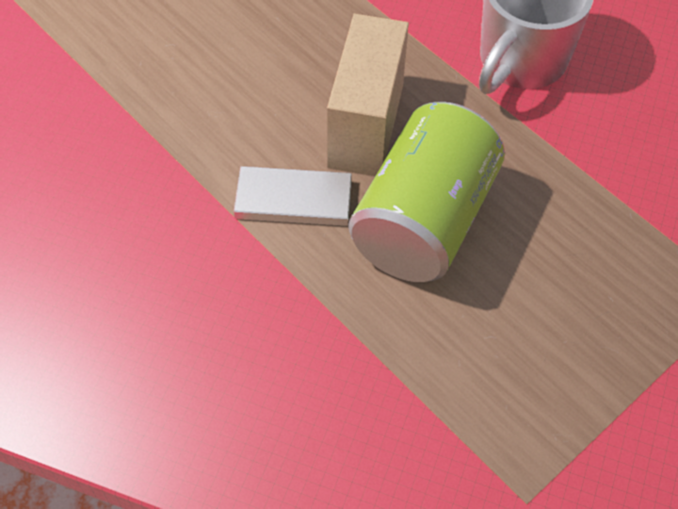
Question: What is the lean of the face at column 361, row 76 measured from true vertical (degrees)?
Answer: 90

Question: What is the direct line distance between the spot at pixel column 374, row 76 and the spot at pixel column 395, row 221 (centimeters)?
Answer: 12.4

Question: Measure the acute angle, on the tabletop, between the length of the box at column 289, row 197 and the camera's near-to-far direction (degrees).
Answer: 87

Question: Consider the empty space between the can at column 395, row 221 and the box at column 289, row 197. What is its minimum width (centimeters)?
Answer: 1.8

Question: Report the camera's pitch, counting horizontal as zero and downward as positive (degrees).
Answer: 58

